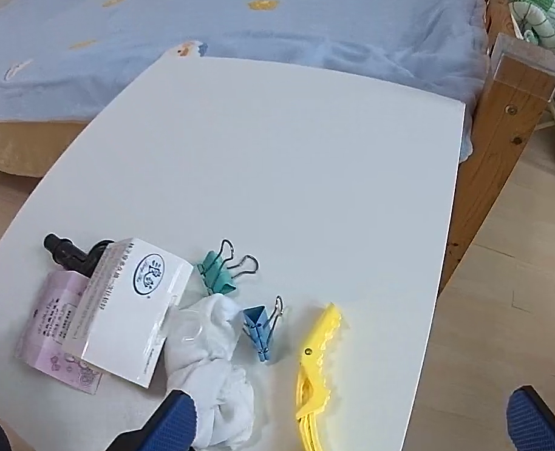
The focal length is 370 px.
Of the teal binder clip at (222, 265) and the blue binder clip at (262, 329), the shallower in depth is the blue binder clip.
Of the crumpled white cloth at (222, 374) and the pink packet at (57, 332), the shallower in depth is the crumpled white cloth.
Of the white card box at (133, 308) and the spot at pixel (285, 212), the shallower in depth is the white card box at (133, 308).
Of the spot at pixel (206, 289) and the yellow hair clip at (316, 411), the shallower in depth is the yellow hair clip at (316, 411).
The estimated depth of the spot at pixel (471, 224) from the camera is 17.5 in.
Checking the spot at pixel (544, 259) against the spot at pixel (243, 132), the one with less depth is the spot at pixel (243, 132).
